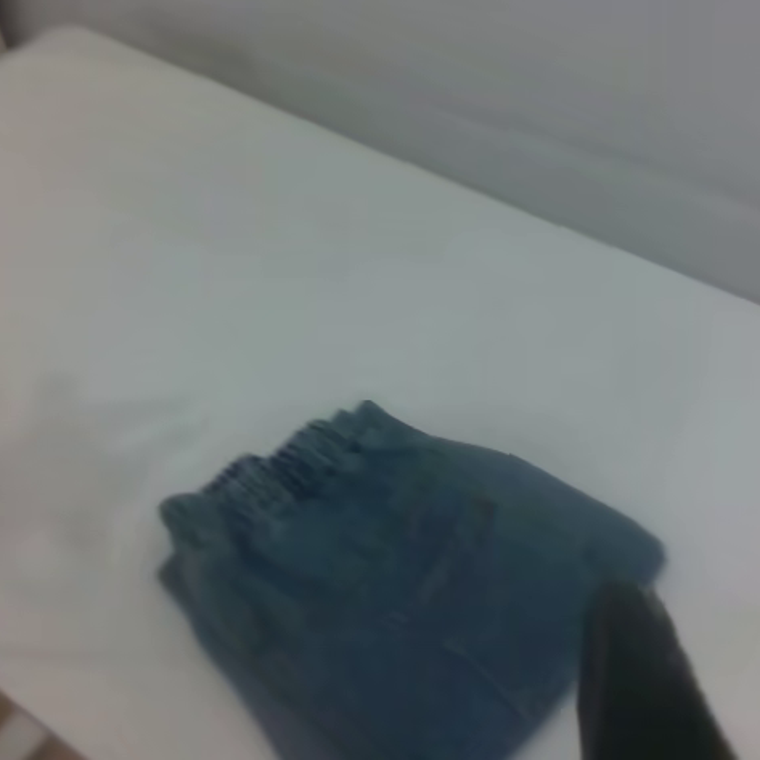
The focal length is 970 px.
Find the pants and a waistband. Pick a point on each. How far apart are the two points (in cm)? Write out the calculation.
Pants: pixel (407, 584), depth ≈ 61.5 cm
Waistband: pixel (278, 471), depth ≈ 65.3 cm
Offset across the image ≈ 10.9 cm
Depth offset = 65.3 - 61.5 = 3.8 cm
Total distance = sqrt(offset across the image^2 + depth offset^2) = sqrt(10.9^2 + 3.8^2) = 11.5 cm
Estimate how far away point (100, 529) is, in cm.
66.0
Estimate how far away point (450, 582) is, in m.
0.620
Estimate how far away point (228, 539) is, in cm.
61.1
